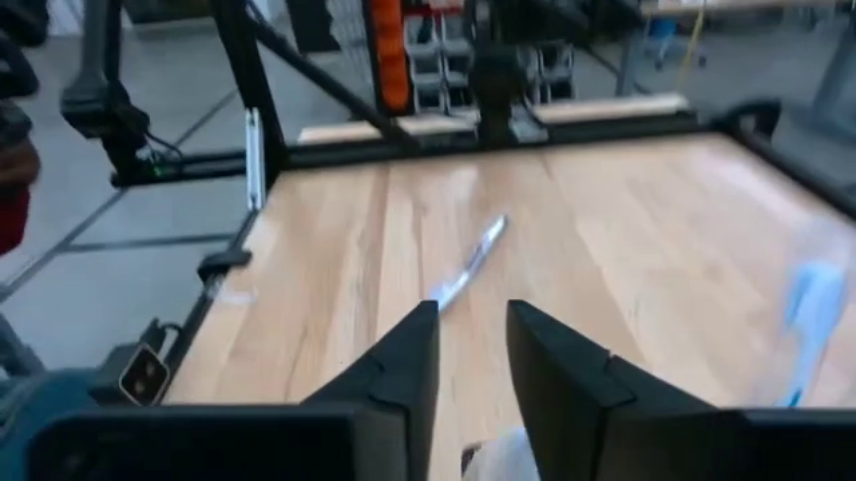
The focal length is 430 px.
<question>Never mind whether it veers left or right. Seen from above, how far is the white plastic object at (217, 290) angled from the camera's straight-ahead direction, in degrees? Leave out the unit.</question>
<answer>62</answer>
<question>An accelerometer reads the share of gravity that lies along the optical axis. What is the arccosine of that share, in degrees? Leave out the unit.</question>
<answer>53</answer>
